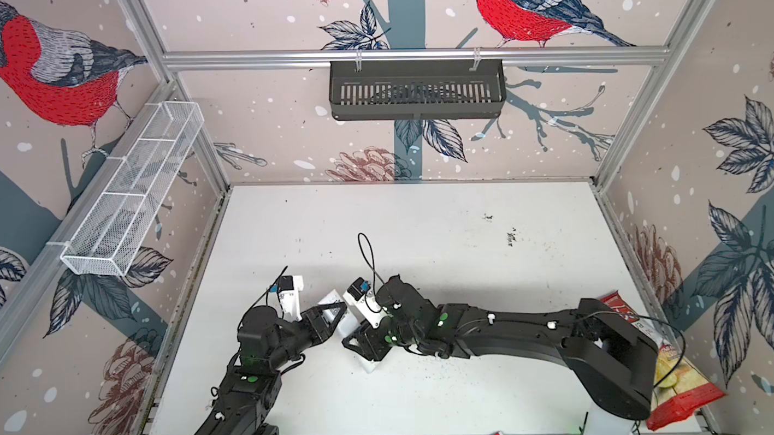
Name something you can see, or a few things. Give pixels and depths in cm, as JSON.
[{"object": "white wire mesh basket", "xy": [116, 223], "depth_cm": 74.9}, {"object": "aluminium horizontal crossbar", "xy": [163, 56], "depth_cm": 94.8}]
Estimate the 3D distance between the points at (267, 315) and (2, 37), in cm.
58.5
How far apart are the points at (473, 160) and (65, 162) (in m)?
0.998
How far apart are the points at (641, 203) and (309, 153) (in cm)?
95.8
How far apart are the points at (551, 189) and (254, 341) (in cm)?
98.7
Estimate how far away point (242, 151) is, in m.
1.212
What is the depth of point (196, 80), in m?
1.053
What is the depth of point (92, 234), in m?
0.708
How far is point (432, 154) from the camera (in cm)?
122.0
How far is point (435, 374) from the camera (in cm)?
86.6
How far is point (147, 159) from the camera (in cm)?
87.1
